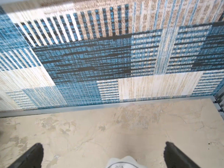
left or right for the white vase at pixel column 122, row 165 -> right
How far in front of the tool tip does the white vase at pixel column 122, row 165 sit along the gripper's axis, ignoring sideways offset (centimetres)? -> 2.8
